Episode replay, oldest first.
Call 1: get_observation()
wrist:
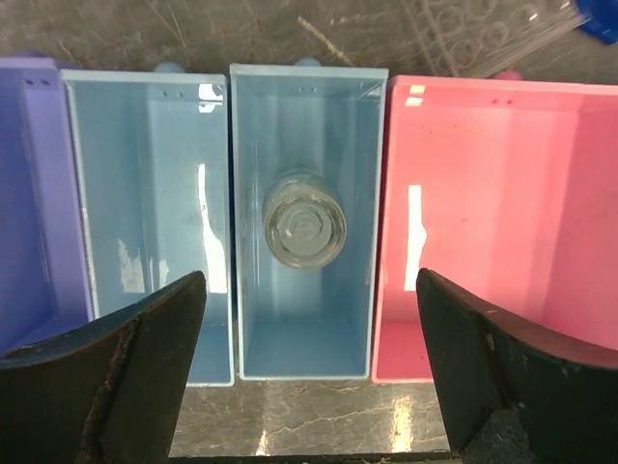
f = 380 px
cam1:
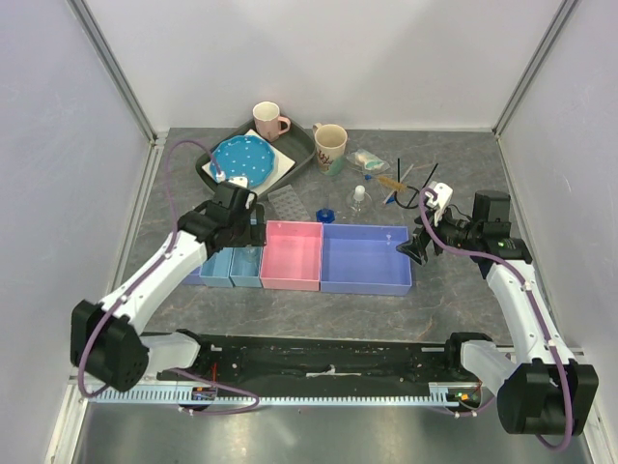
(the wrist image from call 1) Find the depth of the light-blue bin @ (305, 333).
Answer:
Maybe 26.3 centimeters.
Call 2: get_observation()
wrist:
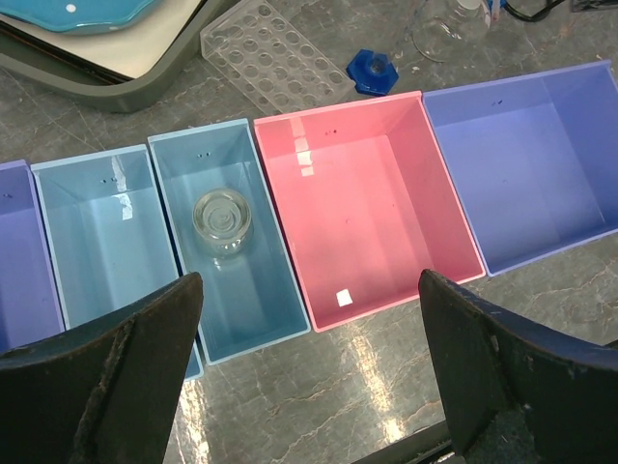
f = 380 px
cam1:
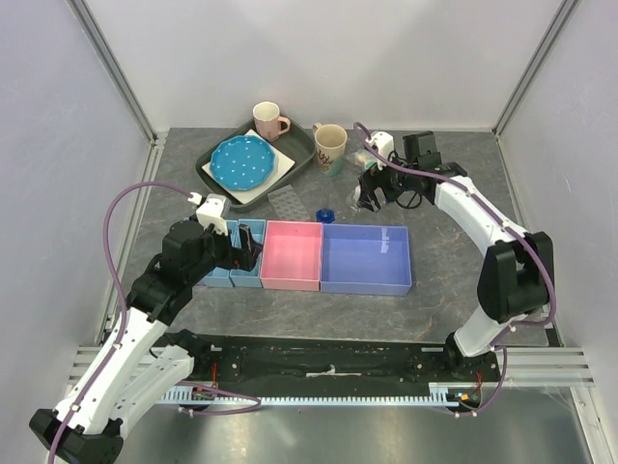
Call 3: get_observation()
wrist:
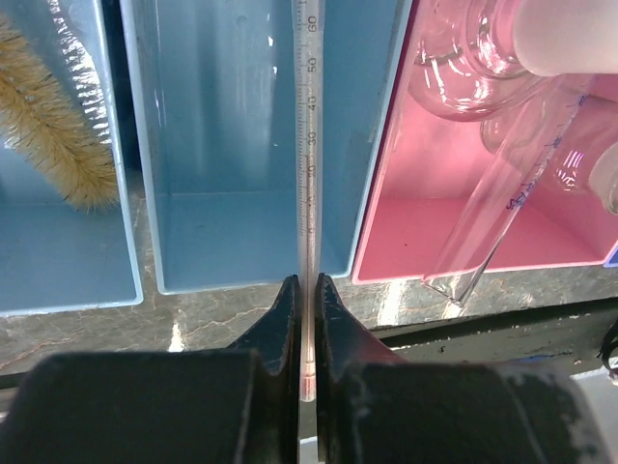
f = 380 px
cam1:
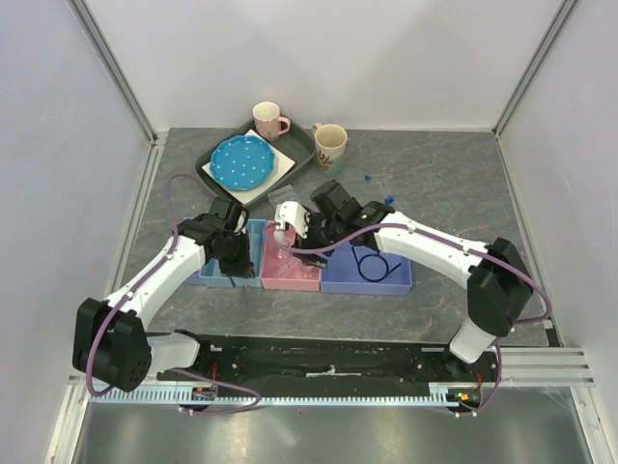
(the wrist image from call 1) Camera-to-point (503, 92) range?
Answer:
The depth is 19.1 centimeters.
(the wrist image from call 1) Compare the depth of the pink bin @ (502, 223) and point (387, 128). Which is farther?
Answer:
The more distant is the pink bin @ (502, 223).
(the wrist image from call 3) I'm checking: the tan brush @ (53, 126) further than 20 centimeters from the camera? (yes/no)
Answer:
No.
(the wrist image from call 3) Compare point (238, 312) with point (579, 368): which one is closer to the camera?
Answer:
Closer: point (238, 312)
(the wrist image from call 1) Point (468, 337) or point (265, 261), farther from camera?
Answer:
Point (265, 261) is further.
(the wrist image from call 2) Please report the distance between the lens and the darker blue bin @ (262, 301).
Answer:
33.3 centimeters from the camera.
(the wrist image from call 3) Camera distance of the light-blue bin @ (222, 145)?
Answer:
Looks like 18.1 centimeters.
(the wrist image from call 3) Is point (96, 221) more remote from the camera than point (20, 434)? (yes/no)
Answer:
Yes.
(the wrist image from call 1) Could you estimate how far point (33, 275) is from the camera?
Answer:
Roughly 25.4 centimeters from the viewpoint.
